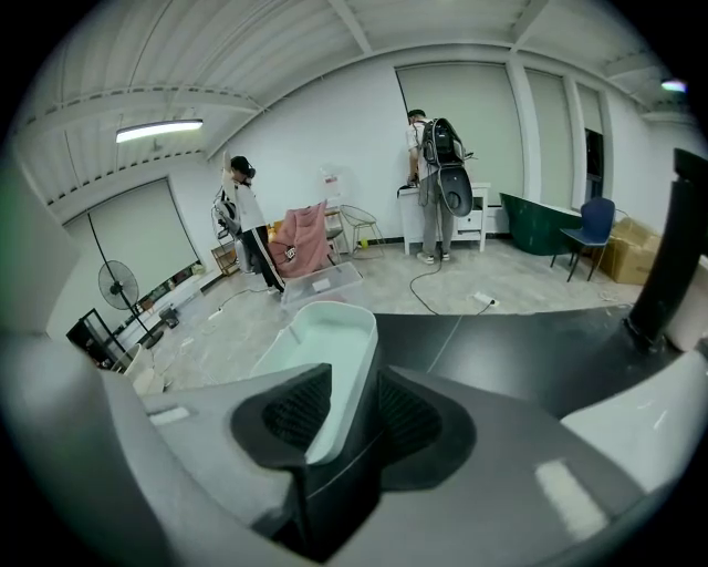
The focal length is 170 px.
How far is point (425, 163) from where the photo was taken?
127.6cm

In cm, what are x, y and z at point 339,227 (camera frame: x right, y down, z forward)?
(-22.9, -80.6, 228.3)

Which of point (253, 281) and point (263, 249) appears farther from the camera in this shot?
point (253, 281)

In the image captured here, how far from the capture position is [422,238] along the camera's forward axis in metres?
1.906

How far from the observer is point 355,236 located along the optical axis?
2549 mm

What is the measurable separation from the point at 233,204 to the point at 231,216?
0.390 feet

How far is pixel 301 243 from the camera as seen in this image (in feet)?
4.776

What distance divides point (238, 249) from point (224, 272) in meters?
2.497

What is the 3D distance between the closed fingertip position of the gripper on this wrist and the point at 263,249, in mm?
1673

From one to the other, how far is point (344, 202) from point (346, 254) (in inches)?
31.53

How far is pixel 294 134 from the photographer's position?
2.006m

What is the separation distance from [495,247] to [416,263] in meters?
1.106

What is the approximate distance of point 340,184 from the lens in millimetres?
2259

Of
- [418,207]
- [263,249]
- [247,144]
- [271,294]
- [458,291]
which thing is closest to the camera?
[458,291]

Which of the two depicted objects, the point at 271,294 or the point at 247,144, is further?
the point at 247,144

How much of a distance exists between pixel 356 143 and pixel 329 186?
2.398 ft

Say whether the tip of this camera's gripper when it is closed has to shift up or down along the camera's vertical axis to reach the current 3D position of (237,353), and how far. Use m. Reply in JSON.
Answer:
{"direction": "down", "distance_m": 0.543}

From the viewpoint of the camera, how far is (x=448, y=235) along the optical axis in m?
1.599

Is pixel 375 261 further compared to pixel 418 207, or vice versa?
pixel 375 261

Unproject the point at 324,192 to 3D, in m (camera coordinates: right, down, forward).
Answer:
(-0.444, -1.343, 2.226)

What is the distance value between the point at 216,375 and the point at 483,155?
3776 mm

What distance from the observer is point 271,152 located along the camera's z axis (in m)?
2.230

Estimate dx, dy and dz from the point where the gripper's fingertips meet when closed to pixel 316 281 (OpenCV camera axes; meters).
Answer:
(-0.348, -0.079, 1.417)

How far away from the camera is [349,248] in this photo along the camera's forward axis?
2483 mm

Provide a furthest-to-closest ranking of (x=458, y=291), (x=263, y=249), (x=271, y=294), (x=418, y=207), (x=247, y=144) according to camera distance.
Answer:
(x=247, y=144) → (x=271, y=294) → (x=418, y=207) → (x=263, y=249) → (x=458, y=291)

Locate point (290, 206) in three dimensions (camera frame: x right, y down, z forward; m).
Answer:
(-1.139, -1.371, 2.672)

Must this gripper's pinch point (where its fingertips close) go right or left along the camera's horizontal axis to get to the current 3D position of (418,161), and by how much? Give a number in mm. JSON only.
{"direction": "right", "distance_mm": 603}
